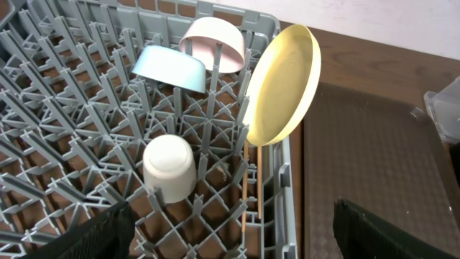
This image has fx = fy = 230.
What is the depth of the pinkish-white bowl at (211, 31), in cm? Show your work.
True span: about 11.4 cm
Edges: (189, 27), (244, 63)
Span in the image = sqrt((244 - 189)^2 + (63 - 27)^2) = 66 px
Distance from the camera = focal length * true span / span in the image = 230 * 11.4 / 66 = 39.7 cm
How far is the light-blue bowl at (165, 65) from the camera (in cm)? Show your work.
True span: about 9.9 cm
Edges: (140, 57), (205, 77)
Span in the image = sqrt((205 - 140)^2 + (77 - 57)^2) = 68 px
Distance from the camera = focal length * true span / span in the image = 230 * 9.9 / 68 = 33.5 cm
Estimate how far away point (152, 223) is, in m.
0.331
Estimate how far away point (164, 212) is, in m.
0.341
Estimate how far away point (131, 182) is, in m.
0.349
